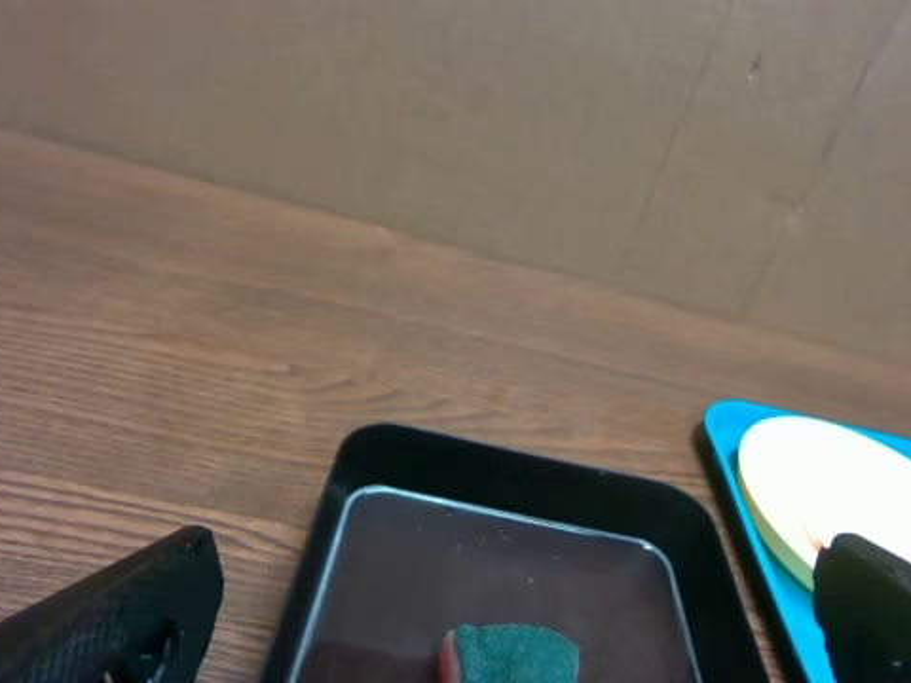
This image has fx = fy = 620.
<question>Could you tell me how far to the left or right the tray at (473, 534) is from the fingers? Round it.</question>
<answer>2 cm to the left</answer>
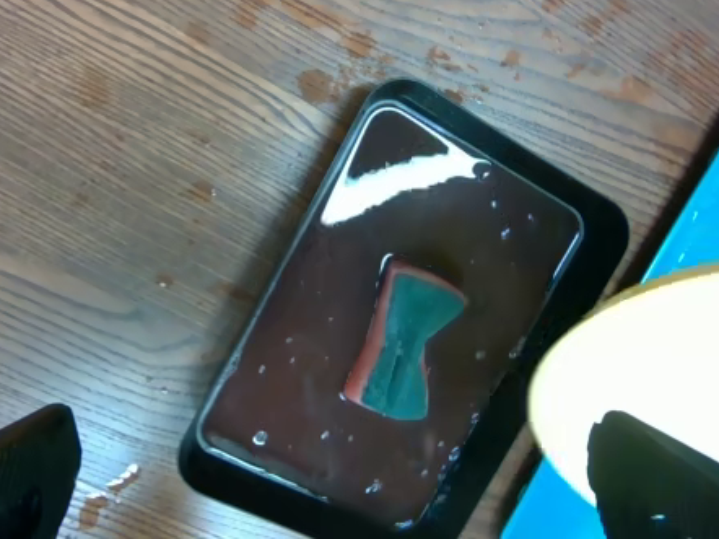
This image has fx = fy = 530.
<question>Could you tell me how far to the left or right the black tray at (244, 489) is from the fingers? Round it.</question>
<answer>6 cm to the left</answer>
